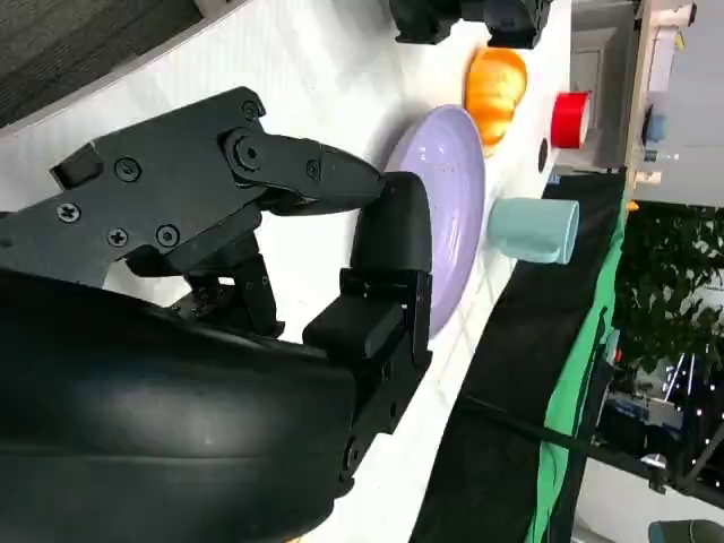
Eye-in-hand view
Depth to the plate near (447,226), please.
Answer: approximately 422 millimetres
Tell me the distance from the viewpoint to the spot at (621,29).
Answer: approximately 1901 millimetres
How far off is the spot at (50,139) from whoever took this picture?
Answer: approximately 142 millimetres
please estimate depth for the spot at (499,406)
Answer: approximately 880 millimetres
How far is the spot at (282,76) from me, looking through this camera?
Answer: approximately 222 millimetres
